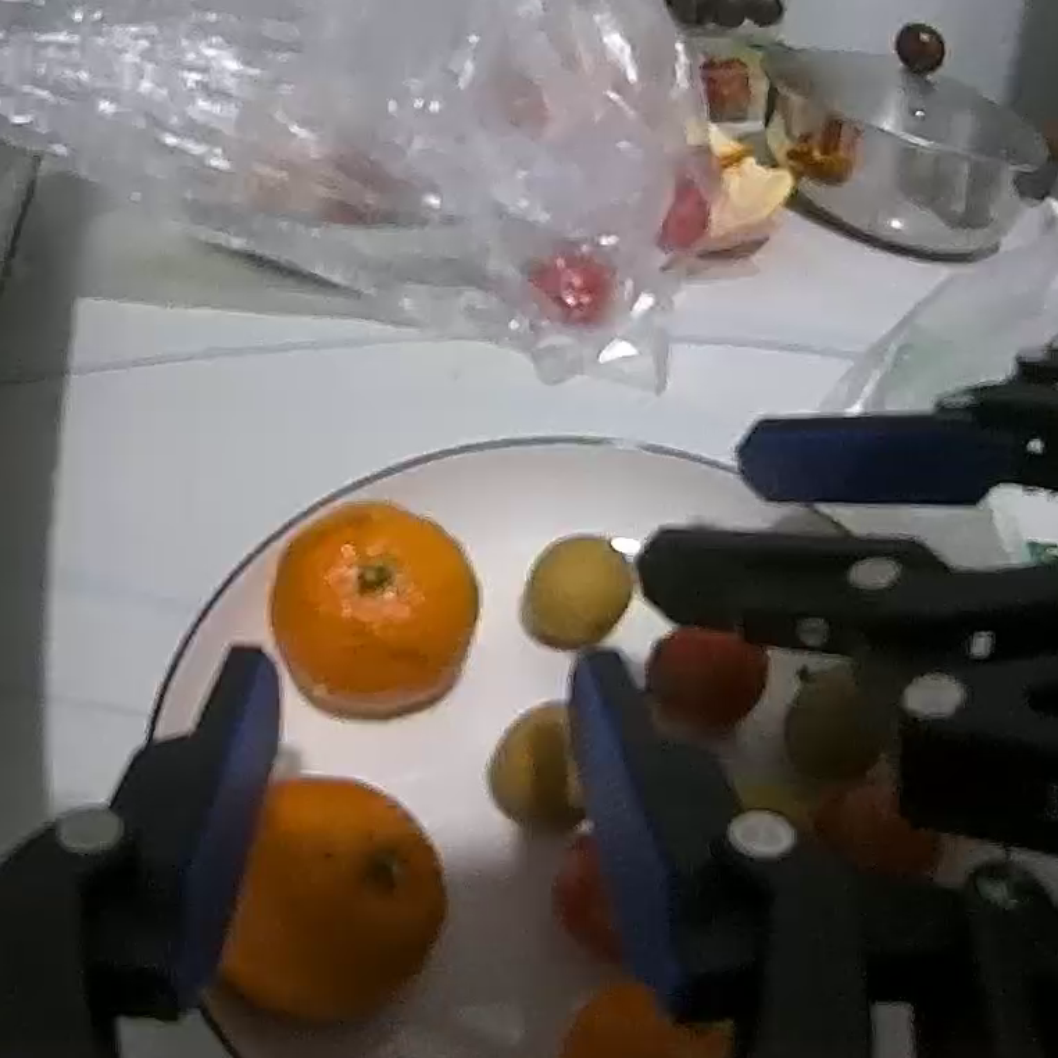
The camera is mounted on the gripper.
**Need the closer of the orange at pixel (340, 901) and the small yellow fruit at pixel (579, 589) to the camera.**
the orange

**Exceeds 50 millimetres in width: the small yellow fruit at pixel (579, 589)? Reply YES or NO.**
NO

